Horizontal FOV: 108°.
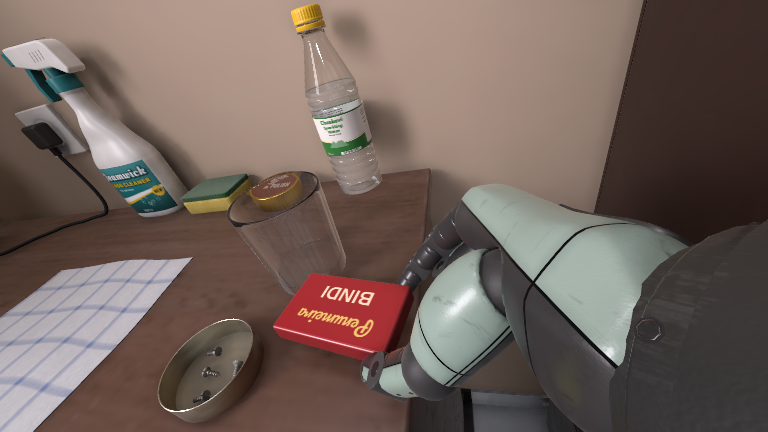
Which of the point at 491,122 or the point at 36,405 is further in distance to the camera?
the point at 491,122

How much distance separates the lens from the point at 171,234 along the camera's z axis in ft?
1.420

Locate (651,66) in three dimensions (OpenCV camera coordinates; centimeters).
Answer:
(23.8, -13.3, 25.3)

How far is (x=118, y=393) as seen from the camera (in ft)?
0.748

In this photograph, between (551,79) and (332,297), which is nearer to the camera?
(332,297)

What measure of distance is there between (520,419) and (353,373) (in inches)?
34.69

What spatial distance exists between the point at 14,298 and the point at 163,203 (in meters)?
0.209

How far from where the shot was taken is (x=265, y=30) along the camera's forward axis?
1.147ft

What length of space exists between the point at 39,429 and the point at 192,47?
16.47 inches

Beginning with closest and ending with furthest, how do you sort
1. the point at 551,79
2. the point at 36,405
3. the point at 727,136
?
the point at 727,136, the point at 36,405, the point at 551,79

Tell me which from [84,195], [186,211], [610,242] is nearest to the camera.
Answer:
[610,242]

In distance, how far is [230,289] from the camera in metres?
0.298

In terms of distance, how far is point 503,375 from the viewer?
2.482 ft

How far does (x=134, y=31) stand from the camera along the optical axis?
0.377m

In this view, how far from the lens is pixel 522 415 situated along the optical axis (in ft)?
2.693

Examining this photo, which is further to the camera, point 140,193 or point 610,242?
point 140,193

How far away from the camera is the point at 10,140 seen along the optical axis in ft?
1.758

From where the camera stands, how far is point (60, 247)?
19.37 inches

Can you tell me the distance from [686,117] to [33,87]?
84.0 cm

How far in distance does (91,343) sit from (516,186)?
20.92 inches

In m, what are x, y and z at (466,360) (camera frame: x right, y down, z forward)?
(0.026, 0.045, 0.088)

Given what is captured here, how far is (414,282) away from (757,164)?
0.218 m

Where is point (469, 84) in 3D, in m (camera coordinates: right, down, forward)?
(0.105, -0.161, 0.348)
